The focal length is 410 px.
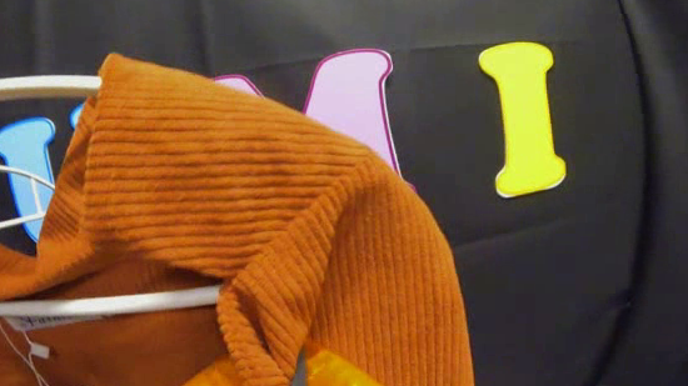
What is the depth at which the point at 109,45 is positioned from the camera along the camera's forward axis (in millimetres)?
560

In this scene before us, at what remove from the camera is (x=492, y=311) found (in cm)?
69.7

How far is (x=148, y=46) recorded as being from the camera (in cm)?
56.9

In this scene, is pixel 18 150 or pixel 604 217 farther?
pixel 604 217

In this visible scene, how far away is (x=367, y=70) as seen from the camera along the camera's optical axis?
2.015 ft

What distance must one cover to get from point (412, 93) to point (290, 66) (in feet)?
0.664

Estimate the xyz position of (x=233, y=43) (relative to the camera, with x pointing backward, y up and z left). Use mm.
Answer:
(-586, 275, 174)

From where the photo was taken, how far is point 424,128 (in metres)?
0.636

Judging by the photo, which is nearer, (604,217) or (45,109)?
(45,109)

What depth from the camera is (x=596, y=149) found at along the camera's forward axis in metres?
0.684

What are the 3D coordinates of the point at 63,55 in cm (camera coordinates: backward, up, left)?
(-54.9, 27.4, 49.9)

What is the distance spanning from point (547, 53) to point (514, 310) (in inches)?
21.72

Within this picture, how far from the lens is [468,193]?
65.9 centimetres

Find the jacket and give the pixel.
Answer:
(249, 195)

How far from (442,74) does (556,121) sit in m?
0.249

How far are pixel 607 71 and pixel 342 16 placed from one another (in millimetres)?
568

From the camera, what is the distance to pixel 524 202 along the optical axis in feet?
2.218
